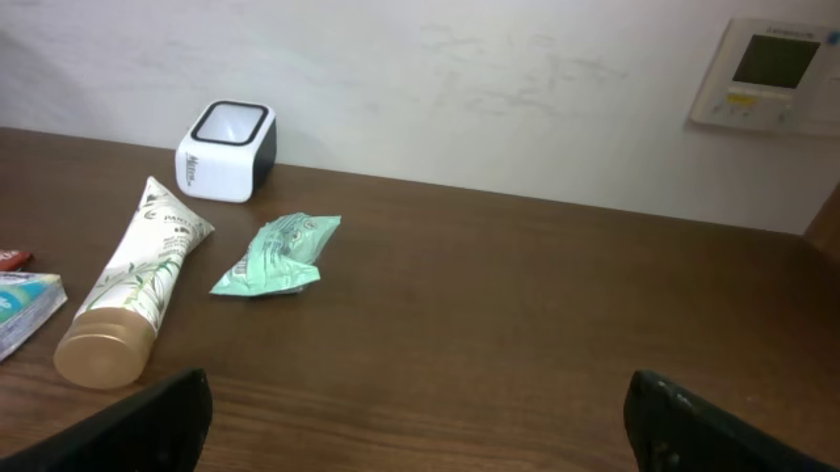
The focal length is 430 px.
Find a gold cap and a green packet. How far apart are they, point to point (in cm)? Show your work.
Gold cap: at (100, 358), depth ≈ 26.8 cm
Green packet: at (276, 269), depth ≈ 35.0 cm
Offset in the image plane ≈ 10.0 cm
Depth offset = 35.0 - 26.8 = 8.2 cm
Straight-line distance = √(offset in the image plane² + depth offset²) = √(10.0² + 8.2²) = 12.9 cm
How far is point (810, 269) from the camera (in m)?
0.538
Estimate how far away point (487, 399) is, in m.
0.303
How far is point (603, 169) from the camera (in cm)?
59.6
